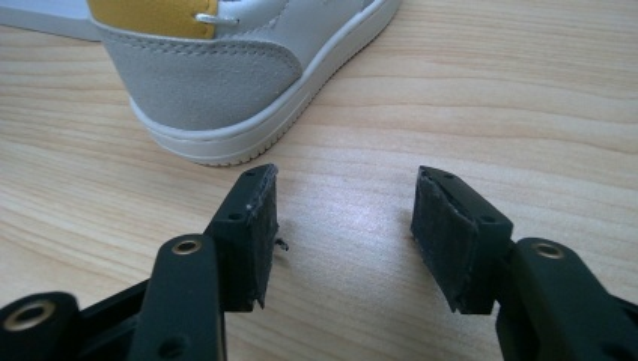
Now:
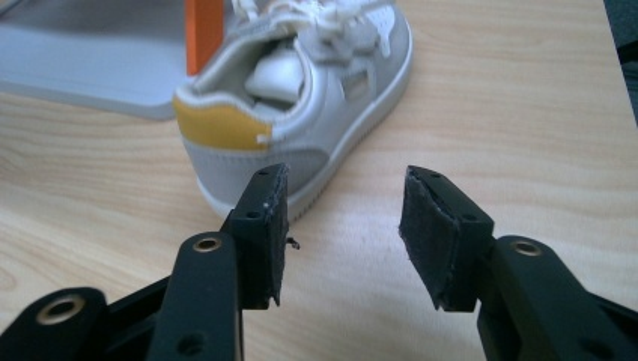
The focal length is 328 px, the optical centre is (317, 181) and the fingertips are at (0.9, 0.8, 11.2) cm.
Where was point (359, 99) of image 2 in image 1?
[341, 0]
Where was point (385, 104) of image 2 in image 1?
[374, 21]
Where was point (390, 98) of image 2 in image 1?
[379, 15]
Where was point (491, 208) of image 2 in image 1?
[499, 142]
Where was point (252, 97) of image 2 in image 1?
out of view
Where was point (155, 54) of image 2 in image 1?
out of view
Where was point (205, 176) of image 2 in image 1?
[131, 83]
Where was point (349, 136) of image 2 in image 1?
[329, 48]
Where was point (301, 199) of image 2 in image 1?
[266, 123]
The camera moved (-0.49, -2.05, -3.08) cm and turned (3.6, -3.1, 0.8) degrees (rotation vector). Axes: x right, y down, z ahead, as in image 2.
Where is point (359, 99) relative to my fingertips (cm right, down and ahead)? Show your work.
Match in image 1: (341, 0)
Lens distortion: small
Corrected for the turn = (341, 0) rotated by (-3.6, 3.1, -0.8) degrees = (356, 25)
Disparity in y = 25 - 99 = -74 px
Pixels from centre = 25 - 181 = -156 px
Depth = (focal length * move down - pixels from centre * move ahead) / disparity = (328 * (-2.05) - (-156) * (-3.08)) / (-74) = (-672.4 - 480.48) / (-74) = -1152.88 / (-74) = 15.6 cm
Right of the camera = (x - centre x) * depth / focal length = (359 - 317) * 15.6 / 328 = 2.0 cm
Down from the camera = (y - centre y) * depth / focal length = (99 - 181) * 15.6 / 328 = -3.9 cm
Offset = (right, down, depth) - fingertips = (2.0, -3.9, 15.6) - (0.9, 0.8, 11.2) = (1.1, -4.7, 4.4) cm
Between the fingers? no
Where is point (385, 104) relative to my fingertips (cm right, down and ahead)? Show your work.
Match in image 1: (374, 21)
Lens distortion: small
Corrected for the turn = (374, 21) rotated by (-3.6, 3.1, -0.8) degrees = (389, 43)
Disparity in y = 43 - 104 = -61 px
Pixels from centre = 43 - 181 = -138 px
Depth = (focal length * move down - pixels from centre * move ahead) / disparity = (328 * (-2.05) - (-138) * (-3.08)) / (-61) = (-672.4 - 425.04) / (-61) = -1097.44 / (-61) = 18.0 cm
Right of the camera = (x - centre x) * depth / focal length = (385 - 317) * 18.0 / 328 = 3.7 cm
Down from the camera = (y - centre y) * depth / focal length = (104 - 181) * 18.0 / 328 = -4.2 cm
Offset = (right, down, depth) - fingertips = (3.7, -4.2, 18.0) - (0.9, 0.8, 11.2) = (2.8, -5.0, 6.8) cm
Between the fingers? no
